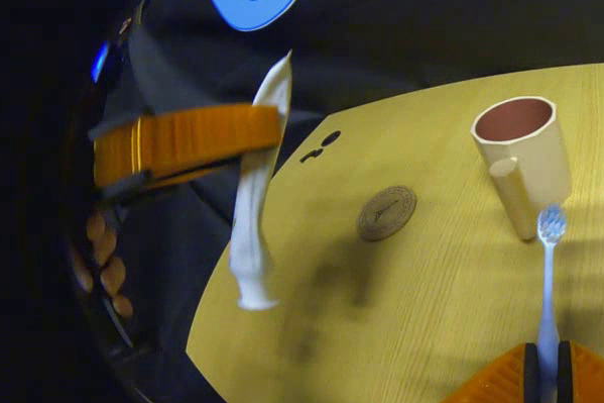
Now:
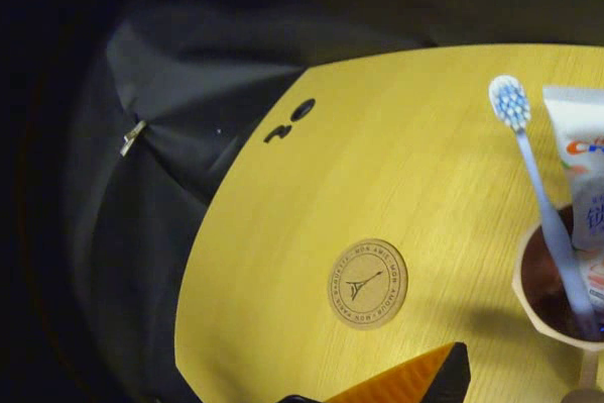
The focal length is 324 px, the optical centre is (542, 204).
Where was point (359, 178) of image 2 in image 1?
[383, 162]
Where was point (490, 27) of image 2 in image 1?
[466, 66]
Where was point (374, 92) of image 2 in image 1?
[389, 118]
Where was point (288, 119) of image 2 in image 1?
[319, 145]
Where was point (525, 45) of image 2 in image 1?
[491, 78]
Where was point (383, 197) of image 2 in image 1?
[401, 167]
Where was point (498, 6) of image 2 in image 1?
[469, 50]
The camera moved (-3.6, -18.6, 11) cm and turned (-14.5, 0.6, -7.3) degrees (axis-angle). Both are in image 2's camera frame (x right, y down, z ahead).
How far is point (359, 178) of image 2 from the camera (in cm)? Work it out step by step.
Match in image 1: (383, 162)
Lens distortion: too large to triangulate
Depth by eye ~ 31.1 cm
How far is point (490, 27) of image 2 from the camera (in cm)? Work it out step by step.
Match in image 1: (466, 66)
Lens distortion: too large to triangulate
Depth by eye ~ 33.8 cm
